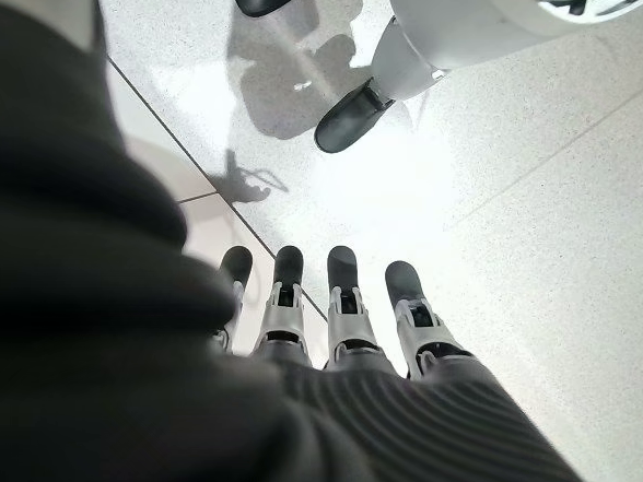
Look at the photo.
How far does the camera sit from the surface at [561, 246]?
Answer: 0.559 m
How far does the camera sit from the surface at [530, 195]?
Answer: 0.543 m
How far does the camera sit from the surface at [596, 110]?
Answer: 0.525 m
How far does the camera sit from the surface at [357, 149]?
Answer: 0.522 m
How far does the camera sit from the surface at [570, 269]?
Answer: 0.565 m
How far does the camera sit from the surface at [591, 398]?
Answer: 0.601 m
